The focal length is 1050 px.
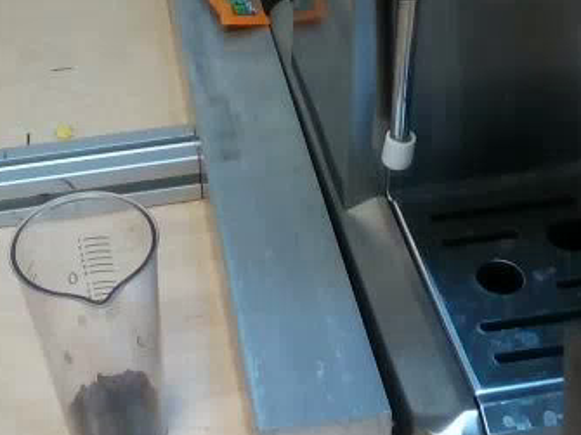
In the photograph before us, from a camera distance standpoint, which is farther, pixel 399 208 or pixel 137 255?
pixel 399 208

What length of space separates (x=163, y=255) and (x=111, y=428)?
5.03 inches

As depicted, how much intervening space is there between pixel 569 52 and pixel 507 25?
0.112ft

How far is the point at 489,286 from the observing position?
0.43 meters

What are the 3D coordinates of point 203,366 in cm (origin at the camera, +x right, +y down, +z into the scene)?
(-3.9, 6.7, 47.1)

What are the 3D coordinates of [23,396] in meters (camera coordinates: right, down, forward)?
(-0.117, 0.078, 0.458)

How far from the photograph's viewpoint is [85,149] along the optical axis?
53.5 centimetres

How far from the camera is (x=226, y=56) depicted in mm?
558

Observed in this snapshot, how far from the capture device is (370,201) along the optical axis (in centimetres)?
46.9

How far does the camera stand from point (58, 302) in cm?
35.5

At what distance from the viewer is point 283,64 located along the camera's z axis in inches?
21.85

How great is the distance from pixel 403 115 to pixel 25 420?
0.21 meters

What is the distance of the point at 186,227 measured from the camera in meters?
0.54

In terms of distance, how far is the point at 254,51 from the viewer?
561 millimetres

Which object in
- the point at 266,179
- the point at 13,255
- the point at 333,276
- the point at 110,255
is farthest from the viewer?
the point at 266,179

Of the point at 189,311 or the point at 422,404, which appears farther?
the point at 189,311

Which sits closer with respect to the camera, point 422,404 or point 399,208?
point 422,404

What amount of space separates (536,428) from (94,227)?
177 mm

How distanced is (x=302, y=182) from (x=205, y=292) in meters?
0.07

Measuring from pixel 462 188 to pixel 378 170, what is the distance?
0.128 feet

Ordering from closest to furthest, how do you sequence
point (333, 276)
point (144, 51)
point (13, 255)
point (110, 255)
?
point (13, 255) → point (110, 255) → point (333, 276) → point (144, 51)

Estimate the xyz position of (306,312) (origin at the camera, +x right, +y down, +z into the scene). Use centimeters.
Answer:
(0.6, 3.8, 42.7)

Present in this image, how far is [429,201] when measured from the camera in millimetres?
466
